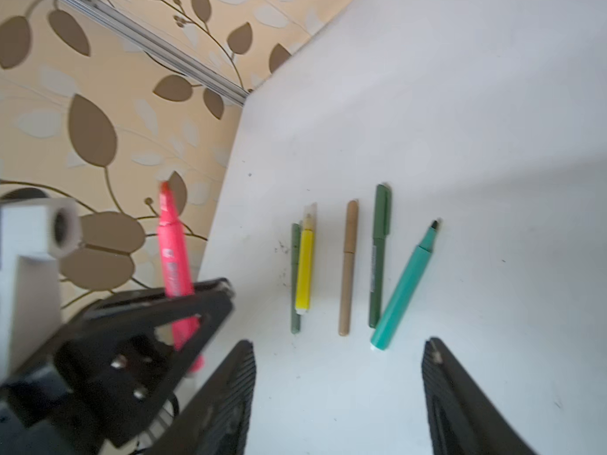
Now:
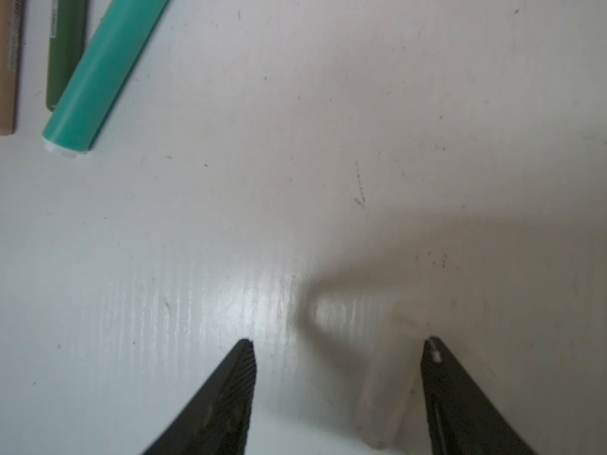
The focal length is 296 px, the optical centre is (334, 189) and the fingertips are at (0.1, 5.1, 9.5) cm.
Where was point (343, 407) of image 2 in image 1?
out of view
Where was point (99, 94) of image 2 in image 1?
[394, 322]
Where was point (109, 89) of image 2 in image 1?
[398, 319]
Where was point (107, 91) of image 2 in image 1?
[397, 320]
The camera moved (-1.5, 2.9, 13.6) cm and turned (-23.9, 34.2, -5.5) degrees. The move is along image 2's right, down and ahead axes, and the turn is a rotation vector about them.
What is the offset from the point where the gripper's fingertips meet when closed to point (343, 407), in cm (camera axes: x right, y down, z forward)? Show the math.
Same point in image 1: out of view, so can't triangulate
Depth by eye: about 11.3 cm
Right of the camera: about 0.3 cm
Down from the camera: about 7.8 cm
Offset = (right, down, depth) - fingertips = (0.3, 7.8, 11.3) - (0.1, 5.1, 9.5) = (0.2, 2.7, 1.8) cm
Is that point where the fingertips would close? no
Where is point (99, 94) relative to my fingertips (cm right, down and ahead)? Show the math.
Same point in image 1: (394, 322)
Lens distortion: small
Without the rotation = (394, 322) rotated by (23.9, -34.2, 5.5) degrees = (203, 188)
Parallax in x = 203 - 99 = 104 px
Pixels from centre = 203 - 334 = -131 px
Depth = (focal length * move right - pixels from centre * move ahead) / parallax = (296 * (-1.5) - (-131) * 13.6) / 104 = (-444 - (-1781.6)) / 104 = 1337.6 / 104 = 12.9 cm
Right of the camera: about -10.3 cm
Down from the camera: about -3.9 cm
Offset = (right, down, depth) - fingertips = (-10.3, -3.9, 12.9) - (0.1, 5.1, 9.5) = (-10.4, -9.0, 3.4) cm
Is that point where the fingertips would close? no
